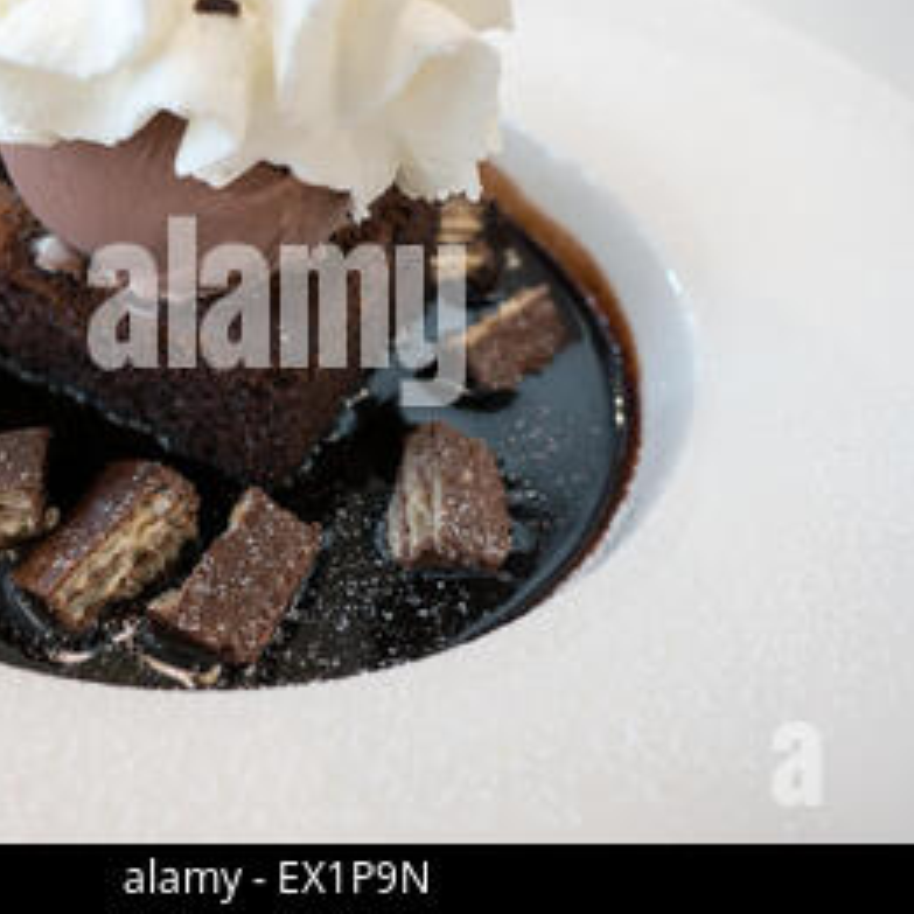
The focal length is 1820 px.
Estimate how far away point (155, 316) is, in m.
0.254
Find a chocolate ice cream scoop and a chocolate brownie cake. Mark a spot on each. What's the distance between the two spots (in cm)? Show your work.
Chocolate ice cream scoop: pixel (159, 194), depth ≈ 23.7 cm
Chocolate brownie cake: pixel (162, 397), depth ≈ 26.0 cm
Gap across the image ≈ 2.7 cm
Depth gap = 26.0 - 23.7 = 2.3 cm
Distance = √(gap across the image² + depth gap²) = √(2.7² + 2.3²) = 3.5 cm
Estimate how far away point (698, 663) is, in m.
0.220
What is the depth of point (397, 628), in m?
0.241
